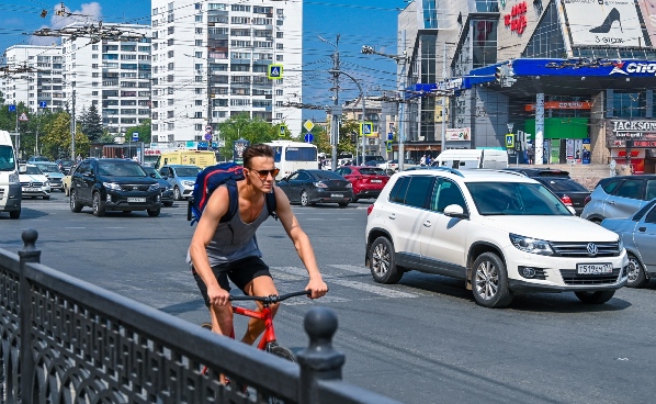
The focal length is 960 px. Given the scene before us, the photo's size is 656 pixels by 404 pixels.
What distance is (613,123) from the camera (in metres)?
70.9

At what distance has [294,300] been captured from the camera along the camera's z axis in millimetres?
12146

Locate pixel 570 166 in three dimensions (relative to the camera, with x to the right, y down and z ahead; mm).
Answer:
(15857, -2326, 62511)

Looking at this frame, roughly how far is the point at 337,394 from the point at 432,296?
10.5 m

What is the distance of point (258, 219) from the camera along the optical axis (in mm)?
6102

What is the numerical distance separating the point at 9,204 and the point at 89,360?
24403 mm

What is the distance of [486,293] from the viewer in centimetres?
1179

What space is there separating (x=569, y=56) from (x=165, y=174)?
34.2m

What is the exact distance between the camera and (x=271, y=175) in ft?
18.7

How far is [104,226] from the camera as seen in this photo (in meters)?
24.9

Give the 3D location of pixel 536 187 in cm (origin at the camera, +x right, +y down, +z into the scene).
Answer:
(287, -20, 1315)

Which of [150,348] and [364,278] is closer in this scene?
[150,348]

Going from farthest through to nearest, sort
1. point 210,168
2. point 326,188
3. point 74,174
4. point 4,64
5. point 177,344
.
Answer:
point 4,64 → point 326,188 → point 74,174 → point 210,168 → point 177,344

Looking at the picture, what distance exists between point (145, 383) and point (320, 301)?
8588 millimetres

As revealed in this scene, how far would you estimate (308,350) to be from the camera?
229cm

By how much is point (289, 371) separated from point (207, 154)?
186 feet

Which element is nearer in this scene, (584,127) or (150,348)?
(150,348)

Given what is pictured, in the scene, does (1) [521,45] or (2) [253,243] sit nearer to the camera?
(2) [253,243]

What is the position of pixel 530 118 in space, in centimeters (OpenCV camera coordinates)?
(1658, -687, 7848)

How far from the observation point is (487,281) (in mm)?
11774

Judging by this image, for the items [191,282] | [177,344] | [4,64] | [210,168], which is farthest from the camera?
[4,64]

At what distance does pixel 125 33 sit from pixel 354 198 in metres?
13.3

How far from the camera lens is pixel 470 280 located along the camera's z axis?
477 inches
